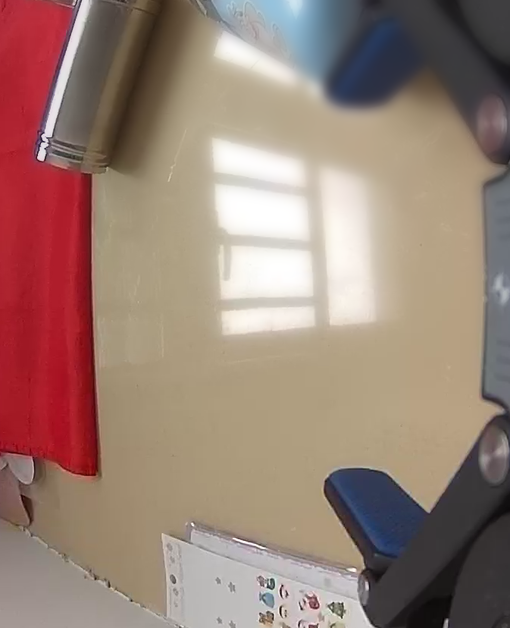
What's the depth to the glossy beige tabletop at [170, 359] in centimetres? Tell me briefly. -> Maybe 39.7 cm.
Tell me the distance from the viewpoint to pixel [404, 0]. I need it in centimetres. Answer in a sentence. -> It's about 8.0 cm away.
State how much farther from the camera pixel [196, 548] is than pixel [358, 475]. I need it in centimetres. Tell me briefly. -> About 24.0 cm.
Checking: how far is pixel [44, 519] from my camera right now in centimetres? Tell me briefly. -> Approximately 55.5 cm.
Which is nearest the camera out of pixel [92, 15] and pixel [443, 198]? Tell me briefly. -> Going with pixel [443, 198].
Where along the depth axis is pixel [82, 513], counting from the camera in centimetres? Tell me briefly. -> Somewhere near 49.6 cm.
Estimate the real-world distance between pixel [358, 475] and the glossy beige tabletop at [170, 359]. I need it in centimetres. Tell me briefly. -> Straight line: 27.4 cm.
